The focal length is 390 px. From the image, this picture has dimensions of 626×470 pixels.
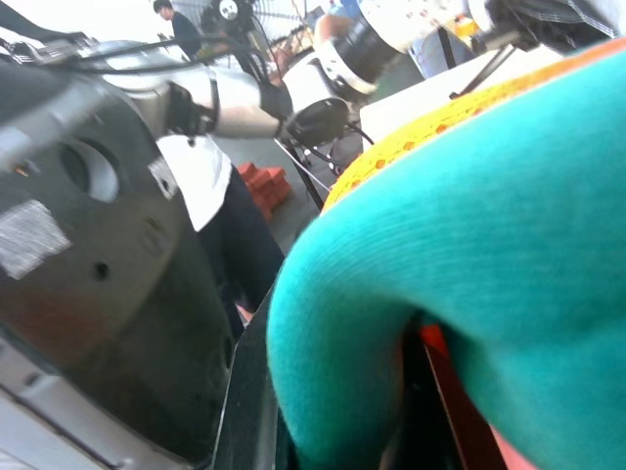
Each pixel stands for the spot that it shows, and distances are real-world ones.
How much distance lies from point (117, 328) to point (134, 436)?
6.0 centimetres

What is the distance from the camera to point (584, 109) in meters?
0.04

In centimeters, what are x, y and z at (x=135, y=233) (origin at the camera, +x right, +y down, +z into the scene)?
(-10.1, -0.1, 22.4)

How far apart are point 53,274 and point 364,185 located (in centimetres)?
17.5

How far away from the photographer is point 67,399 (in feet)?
0.58

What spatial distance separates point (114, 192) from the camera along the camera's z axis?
21.8cm

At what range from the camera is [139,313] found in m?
0.22

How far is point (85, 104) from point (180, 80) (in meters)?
0.11

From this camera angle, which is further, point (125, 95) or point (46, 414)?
point (125, 95)

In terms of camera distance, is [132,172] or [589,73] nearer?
[589,73]

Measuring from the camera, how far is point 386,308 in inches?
2.08

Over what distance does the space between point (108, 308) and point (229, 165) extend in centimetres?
65.9

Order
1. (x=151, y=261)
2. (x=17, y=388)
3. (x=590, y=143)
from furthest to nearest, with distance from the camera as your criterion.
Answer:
(x=151, y=261)
(x=17, y=388)
(x=590, y=143)

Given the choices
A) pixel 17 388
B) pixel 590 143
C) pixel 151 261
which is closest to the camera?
pixel 590 143

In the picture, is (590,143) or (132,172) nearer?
(590,143)

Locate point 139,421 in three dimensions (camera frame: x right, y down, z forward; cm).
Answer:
(-9.2, 10.2, 20.9)

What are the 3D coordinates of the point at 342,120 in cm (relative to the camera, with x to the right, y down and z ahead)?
(3.6, -11.6, 39.3)

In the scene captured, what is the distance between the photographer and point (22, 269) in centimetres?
16.3

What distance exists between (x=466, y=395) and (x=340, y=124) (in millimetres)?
364

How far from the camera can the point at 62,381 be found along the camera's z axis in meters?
0.17

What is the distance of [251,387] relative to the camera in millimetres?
62

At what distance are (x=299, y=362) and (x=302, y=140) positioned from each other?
14.42 inches

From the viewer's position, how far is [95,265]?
194 millimetres
